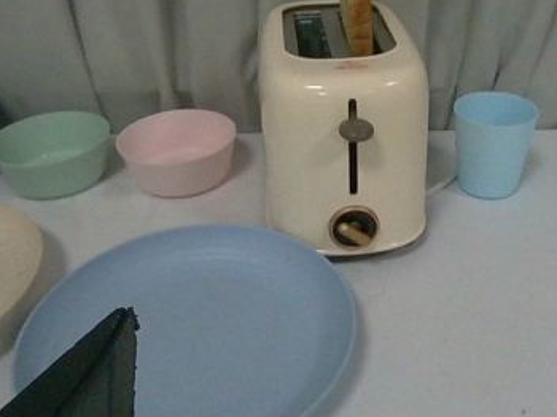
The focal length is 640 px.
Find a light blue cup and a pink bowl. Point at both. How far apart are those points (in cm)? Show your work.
Light blue cup: pixel (487, 155), depth ≈ 57.5 cm
Pink bowl: pixel (186, 169), depth ≈ 59.7 cm
Offset in the image plane ≈ 27.7 cm
Depth offset = 59.7 - 57.5 = 2.2 cm
Distance = √(offset in the image plane² + depth offset²) = √(27.7² + 2.2²) = 27.8 cm
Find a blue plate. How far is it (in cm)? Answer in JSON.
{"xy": [244, 309], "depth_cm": 47.6}
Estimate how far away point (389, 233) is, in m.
0.51
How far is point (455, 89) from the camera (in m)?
0.69
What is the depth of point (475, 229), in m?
0.56
